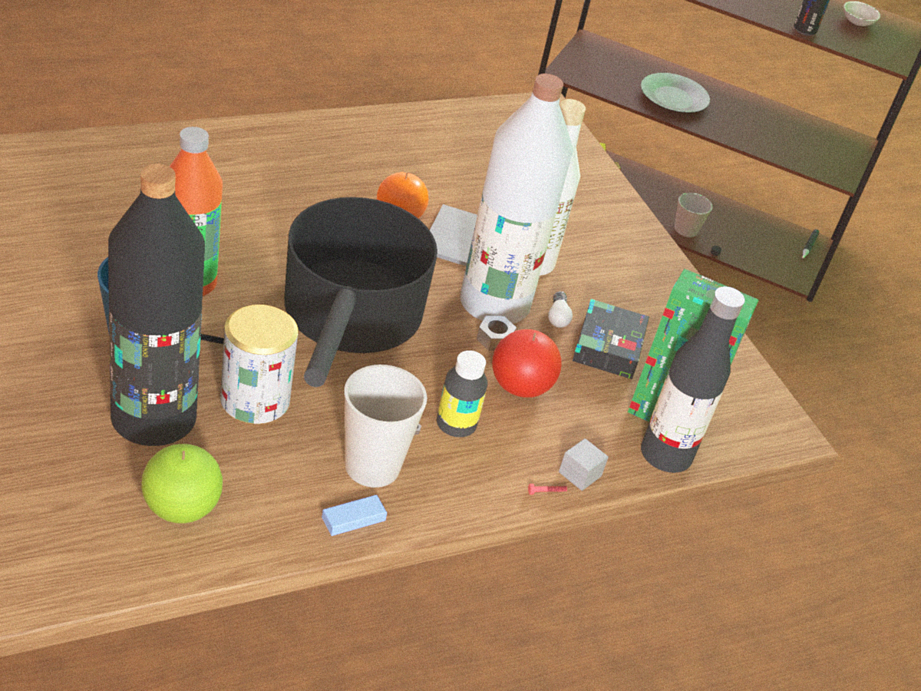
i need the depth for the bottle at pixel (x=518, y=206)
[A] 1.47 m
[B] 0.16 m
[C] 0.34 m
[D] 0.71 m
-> A
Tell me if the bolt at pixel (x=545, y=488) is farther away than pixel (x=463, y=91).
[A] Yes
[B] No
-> B
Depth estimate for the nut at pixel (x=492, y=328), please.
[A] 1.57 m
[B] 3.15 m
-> A
